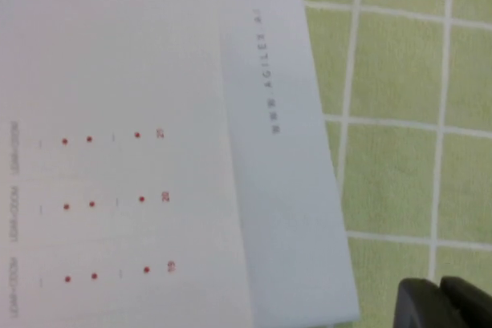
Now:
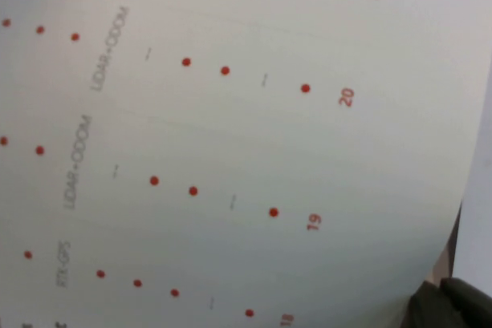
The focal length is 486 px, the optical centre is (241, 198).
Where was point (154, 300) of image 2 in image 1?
out of view
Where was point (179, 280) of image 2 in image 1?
out of view
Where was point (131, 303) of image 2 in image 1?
out of view
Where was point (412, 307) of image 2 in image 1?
on the gripper
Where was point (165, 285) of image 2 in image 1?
out of view
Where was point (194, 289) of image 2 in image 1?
out of view
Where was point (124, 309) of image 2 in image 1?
out of view
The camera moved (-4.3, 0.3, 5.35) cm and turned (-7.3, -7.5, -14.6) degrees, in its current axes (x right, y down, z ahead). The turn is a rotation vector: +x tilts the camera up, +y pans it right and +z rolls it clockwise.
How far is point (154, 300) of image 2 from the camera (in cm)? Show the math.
In image 1: out of view, so can't triangulate
Estimated depth ≈ 9.6 cm
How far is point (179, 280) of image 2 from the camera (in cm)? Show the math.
In image 1: out of view, so can't triangulate
Estimated depth ≈ 9.4 cm
